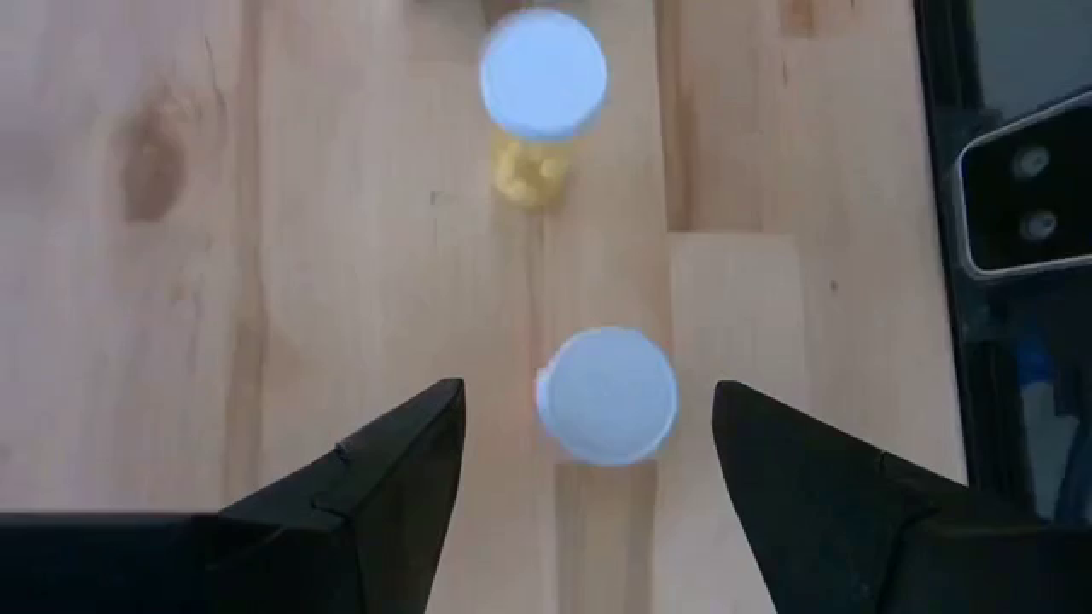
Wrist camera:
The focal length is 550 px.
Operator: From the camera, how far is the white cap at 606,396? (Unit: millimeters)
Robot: 105 millimeters
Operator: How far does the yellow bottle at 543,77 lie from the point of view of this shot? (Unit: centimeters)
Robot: 11.3 centimeters
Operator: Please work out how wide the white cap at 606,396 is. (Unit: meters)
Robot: 0.027 meters
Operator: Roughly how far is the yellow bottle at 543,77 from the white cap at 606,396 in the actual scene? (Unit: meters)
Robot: 0.066 meters
